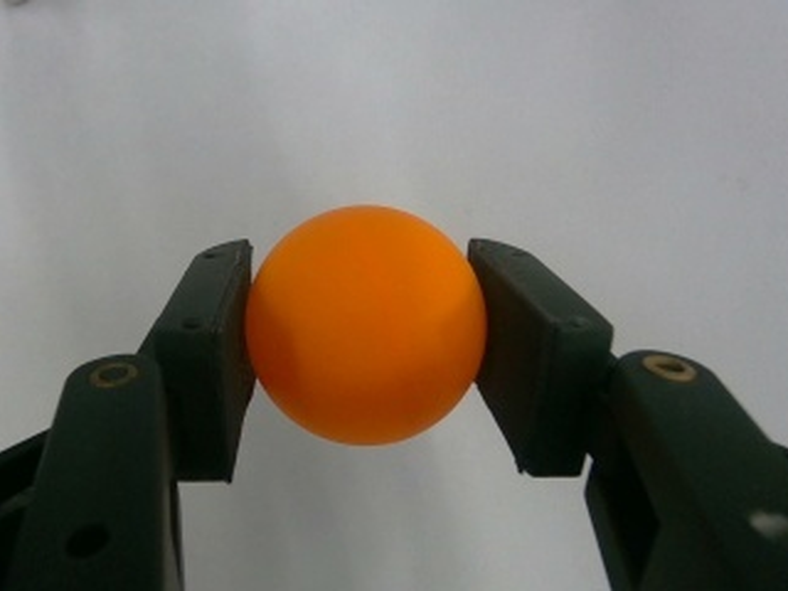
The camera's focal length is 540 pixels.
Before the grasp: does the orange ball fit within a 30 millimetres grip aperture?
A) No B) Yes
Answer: A
